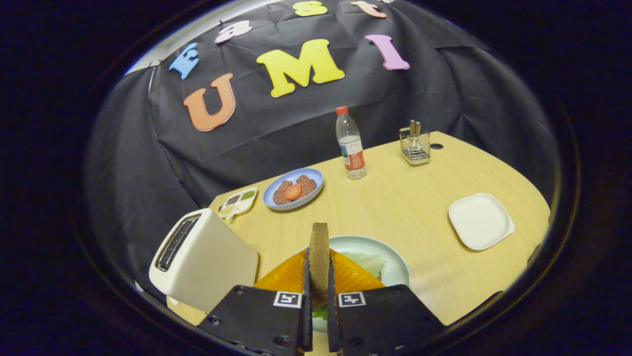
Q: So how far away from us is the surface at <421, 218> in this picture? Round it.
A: 10 inches
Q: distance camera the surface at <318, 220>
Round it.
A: 14 inches
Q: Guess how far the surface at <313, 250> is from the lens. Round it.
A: 5 inches
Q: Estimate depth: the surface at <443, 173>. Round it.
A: 14 inches
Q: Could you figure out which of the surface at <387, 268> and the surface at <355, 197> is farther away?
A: The surface at <355, 197>
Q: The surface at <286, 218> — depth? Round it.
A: 16 inches
